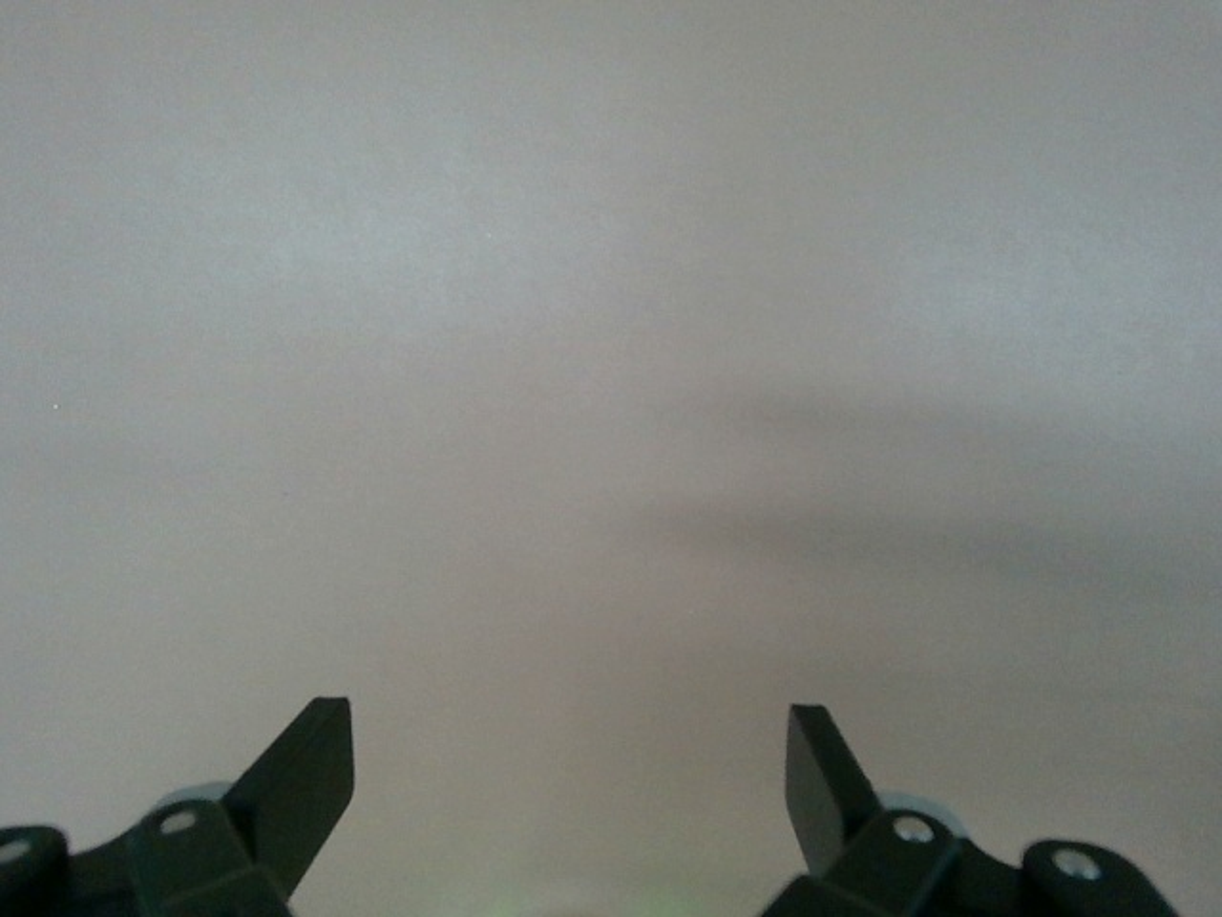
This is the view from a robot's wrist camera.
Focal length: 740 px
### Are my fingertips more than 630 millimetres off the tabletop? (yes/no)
no

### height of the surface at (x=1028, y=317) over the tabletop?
0 millimetres

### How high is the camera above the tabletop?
601 millimetres

